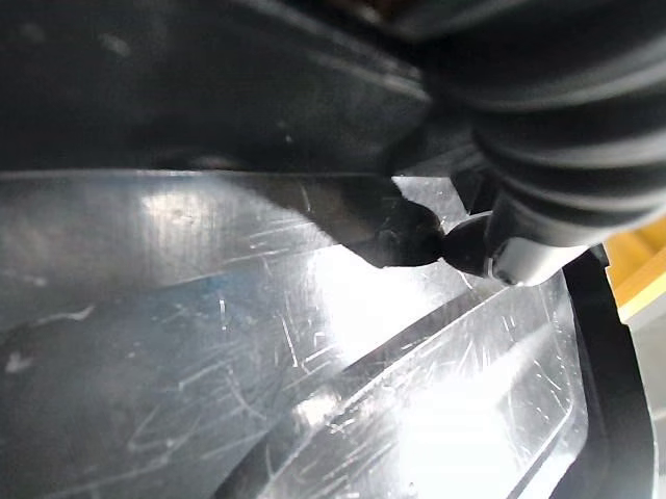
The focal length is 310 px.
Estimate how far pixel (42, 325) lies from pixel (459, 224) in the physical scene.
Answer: about 102 mm
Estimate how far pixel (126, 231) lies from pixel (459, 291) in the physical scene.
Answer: about 97 mm
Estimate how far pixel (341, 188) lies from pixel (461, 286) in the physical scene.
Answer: about 58 mm
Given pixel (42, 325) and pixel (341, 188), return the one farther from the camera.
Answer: pixel (341, 188)
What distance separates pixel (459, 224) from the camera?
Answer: about 103 mm
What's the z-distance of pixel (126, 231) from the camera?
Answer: about 54 mm
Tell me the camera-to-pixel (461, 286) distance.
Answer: about 110 mm
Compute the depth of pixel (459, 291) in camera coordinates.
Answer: about 109 mm
